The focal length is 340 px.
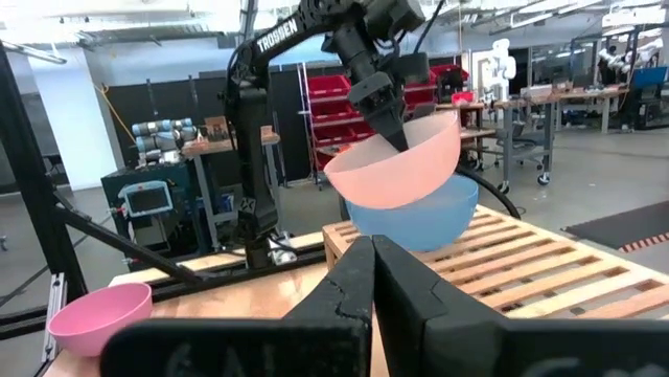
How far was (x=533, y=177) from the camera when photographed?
3.931m

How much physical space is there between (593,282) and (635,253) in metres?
2.551

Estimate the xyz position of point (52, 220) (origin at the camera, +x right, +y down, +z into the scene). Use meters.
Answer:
(-0.518, 0.055, 0.611)

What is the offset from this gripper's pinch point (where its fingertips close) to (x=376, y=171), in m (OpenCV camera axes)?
(0.033, -0.039, 0.248)

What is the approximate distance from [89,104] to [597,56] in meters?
7.816

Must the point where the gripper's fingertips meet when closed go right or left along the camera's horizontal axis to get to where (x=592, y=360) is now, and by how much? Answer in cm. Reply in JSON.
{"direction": "right", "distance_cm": 1.6}

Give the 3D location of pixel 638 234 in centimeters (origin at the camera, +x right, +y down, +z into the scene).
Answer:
(219.3, 31.5, 241.9)

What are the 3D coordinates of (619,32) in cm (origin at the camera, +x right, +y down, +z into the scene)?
(448.3, -248.6, 527.7)

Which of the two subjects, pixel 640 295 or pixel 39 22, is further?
pixel 39 22

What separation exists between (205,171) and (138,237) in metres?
0.732

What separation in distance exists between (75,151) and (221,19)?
282.6 cm

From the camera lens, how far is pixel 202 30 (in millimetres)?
4602

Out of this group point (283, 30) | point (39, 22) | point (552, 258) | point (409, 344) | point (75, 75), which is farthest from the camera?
point (75, 75)

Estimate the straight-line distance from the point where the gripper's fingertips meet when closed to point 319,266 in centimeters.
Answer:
67.6

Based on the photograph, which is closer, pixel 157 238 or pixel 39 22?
pixel 157 238

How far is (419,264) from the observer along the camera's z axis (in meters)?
0.081

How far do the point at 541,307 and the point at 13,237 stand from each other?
209.80 inches

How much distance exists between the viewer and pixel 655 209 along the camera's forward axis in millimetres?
2742

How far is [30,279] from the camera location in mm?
2826

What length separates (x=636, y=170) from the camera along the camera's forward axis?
12.338 ft

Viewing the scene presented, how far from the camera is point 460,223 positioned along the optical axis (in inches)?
15.42

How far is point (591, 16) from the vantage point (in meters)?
5.342

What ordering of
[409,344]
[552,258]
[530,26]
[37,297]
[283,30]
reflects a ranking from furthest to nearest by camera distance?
[530,26] > [37,297] > [283,30] > [552,258] > [409,344]

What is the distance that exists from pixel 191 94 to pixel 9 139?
151.49 inches

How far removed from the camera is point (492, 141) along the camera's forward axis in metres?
4.040

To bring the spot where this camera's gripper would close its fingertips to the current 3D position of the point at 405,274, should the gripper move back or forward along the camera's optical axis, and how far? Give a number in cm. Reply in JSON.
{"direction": "back", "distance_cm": 3.4}
